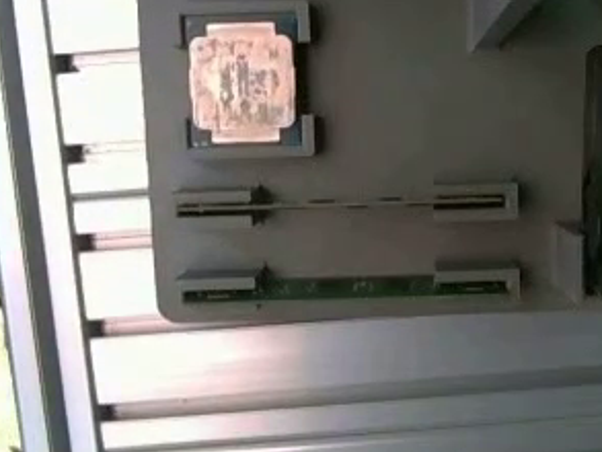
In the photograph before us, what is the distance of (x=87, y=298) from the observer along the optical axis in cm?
38.6

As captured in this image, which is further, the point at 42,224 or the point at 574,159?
the point at 42,224

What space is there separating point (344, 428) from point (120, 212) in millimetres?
141

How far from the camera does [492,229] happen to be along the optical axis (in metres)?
0.35

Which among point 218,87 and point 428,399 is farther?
point 428,399

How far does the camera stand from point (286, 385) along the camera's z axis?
377 millimetres

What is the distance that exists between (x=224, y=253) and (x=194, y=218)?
2.9 cm

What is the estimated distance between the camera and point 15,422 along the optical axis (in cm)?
132.1

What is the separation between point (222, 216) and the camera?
34.2cm

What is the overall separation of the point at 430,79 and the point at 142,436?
0.691ft

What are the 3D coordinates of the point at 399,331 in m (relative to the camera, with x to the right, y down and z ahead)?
(0.045, 0.048, 0.366)

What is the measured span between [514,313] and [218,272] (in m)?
0.13

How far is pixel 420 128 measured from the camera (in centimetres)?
34.8

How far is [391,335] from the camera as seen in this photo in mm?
367

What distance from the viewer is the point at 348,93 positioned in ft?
1.15

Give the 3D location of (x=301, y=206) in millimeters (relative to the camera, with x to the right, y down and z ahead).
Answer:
(1, -8, 341)

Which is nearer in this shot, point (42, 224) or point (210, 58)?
point (210, 58)

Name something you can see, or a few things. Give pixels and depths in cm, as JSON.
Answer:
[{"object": "processor", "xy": [245, 79], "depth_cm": 34.3}, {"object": "bench", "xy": [455, 403], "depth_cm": 36.6}]
